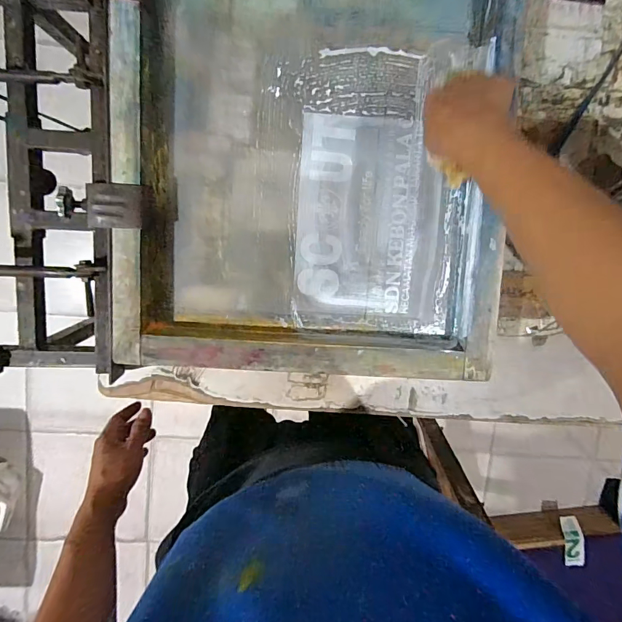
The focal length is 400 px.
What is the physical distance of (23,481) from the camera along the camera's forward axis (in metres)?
1.414

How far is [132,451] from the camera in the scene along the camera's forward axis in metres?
0.545

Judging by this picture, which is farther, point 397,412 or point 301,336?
point 397,412

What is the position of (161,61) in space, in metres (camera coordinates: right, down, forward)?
(-0.180, -0.302, 0.455)

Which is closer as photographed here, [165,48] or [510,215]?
[510,215]

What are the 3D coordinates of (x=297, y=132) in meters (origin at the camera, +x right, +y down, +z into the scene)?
(-0.017, -0.226, 0.483)

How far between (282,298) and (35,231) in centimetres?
34.8

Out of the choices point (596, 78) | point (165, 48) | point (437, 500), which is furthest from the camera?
point (596, 78)

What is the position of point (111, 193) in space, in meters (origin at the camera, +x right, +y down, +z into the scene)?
(-0.231, -0.138, 0.453)

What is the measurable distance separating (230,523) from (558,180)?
1.227 ft

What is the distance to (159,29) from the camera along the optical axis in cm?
44.8

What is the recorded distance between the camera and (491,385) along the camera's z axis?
586mm

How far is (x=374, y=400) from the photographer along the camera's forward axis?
1.908ft

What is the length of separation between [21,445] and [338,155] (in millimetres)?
1565

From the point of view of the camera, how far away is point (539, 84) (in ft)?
1.660

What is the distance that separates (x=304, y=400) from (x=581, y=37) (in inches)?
24.15

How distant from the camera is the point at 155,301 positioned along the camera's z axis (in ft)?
1.674

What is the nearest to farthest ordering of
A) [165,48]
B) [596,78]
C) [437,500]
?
[437,500] → [165,48] → [596,78]

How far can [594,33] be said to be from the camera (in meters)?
0.496

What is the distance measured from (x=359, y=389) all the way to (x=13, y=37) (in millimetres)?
652

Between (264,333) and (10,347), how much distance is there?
0.351 m

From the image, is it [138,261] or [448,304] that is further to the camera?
[448,304]

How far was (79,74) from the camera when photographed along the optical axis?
1.404 ft
